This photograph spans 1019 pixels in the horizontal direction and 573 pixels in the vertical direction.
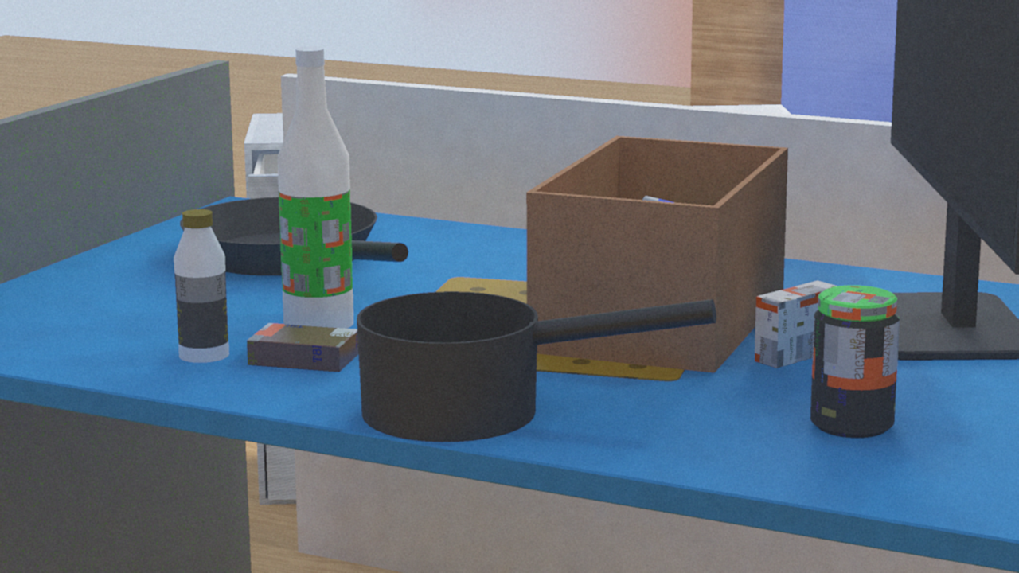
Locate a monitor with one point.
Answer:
(963, 164)

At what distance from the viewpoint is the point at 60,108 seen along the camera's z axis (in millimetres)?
2423

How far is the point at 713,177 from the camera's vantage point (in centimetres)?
227.8

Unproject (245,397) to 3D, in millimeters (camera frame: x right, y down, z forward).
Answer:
(-256, 108, 1964)

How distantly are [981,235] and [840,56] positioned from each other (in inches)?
65.21

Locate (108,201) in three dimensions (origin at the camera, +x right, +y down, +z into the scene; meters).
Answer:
(-0.502, -0.106, 2.532)

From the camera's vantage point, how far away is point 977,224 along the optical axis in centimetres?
198.9

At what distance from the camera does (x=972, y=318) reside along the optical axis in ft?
7.011

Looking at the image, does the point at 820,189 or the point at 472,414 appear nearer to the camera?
the point at 472,414

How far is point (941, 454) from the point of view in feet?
5.920

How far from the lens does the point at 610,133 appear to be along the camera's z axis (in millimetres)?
2703

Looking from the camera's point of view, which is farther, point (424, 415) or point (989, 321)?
point (989, 321)

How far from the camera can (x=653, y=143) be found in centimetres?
229.3

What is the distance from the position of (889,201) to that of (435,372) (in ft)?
3.076

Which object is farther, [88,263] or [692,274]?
[88,263]

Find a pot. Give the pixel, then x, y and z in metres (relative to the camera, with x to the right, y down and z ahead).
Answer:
(475,371), at (-0.031, 0.077, 1.824)

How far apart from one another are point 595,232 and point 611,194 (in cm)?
27.0

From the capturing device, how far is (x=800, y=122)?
2.584 m

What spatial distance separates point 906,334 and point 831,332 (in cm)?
31.9
